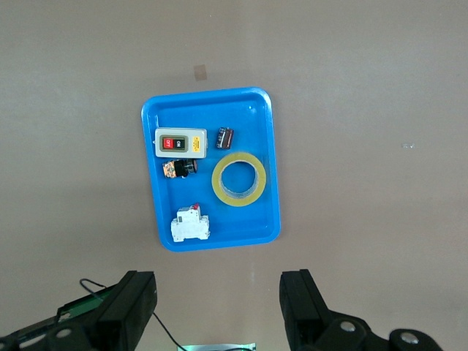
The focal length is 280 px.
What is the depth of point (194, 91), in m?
0.590
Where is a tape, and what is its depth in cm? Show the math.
Location: (235, 199)
Edge pixels: (239, 152), (239, 206)
Apparent span = 206 - 152 = 54 px
Actual span ≈ 11.3 cm
Distance from the camera = focal length · actual span / apparent span = 280 · 11.3 / 54 = 58.6 cm
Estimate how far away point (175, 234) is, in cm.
60.4
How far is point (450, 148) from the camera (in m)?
0.623
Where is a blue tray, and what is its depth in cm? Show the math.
Location: (243, 109)
Edge pixels: (204, 91), (219, 247)
Apparent span = √((219 - 204)² + (247 - 91)²) = 157 px
Actual span ≈ 32.9 cm
Distance from the camera = focal length · actual span / apparent span = 280 · 32.9 / 157 = 58.7 cm
